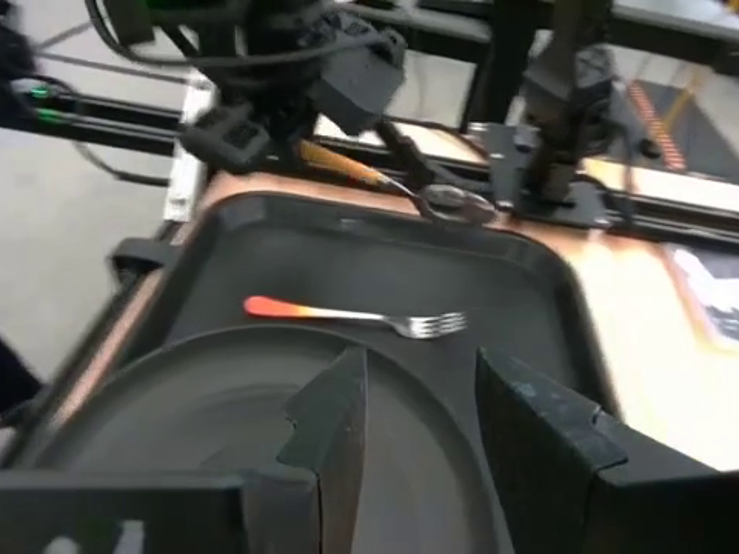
**Who's farther from the camera here, pixel <74, 208> or pixel <34, 302>? Answer in JSON.**
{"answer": "pixel <74, 208>"}

**Between pixel <362, 514> and pixel <388, 131>, how far is it in millimeters? Answer in JSON.**
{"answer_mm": 373}

**Which is farther away in this picture, pixel <228, 139> or pixel <63, 313>? Answer in JSON.**
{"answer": "pixel <63, 313>"}

**Give me the direct distance from pixel <34, 302> to pixel <63, 313>. Use millimeters. Answer in JSON.**
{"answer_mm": 100}

**Which would the camera see as farther away: pixel <550, 79> or pixel <362, 514>? Answer in JSON.**
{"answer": "pixel <550, 79>"}

**Find the real distance, not the image one, between pixel <550, 79> and pixel <74, 208>. Use millimeters. Answer in JSON.**
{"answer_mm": 1771}

**How far away does pixel <388, 131> sit from the point where this was shot in millimeters? Answer in JSON.**
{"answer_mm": 520}

